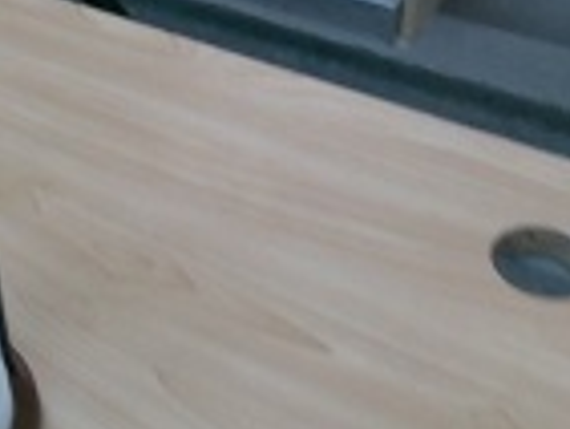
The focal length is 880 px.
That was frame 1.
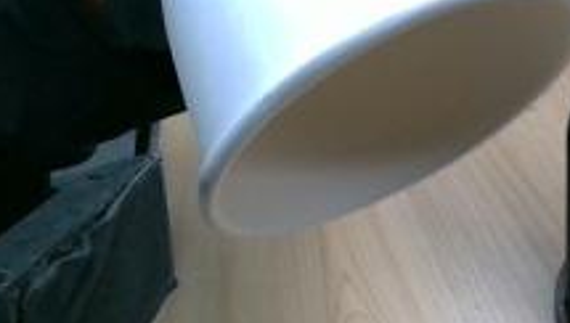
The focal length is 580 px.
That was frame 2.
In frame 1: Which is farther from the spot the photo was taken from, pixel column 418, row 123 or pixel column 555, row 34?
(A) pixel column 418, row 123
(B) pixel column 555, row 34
B
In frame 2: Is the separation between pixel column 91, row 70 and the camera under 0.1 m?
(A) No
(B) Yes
A
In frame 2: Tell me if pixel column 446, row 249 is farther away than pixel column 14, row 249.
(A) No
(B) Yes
B
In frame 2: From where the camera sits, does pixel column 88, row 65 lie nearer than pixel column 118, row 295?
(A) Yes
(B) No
B
